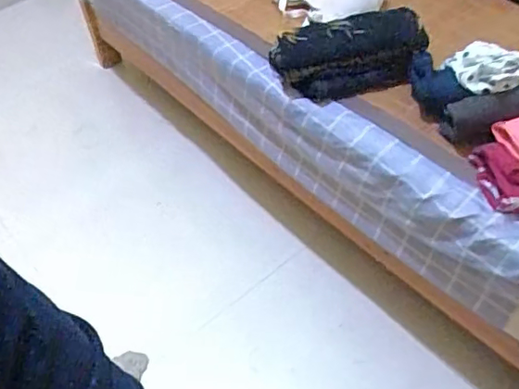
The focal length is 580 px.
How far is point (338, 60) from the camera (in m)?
1.166
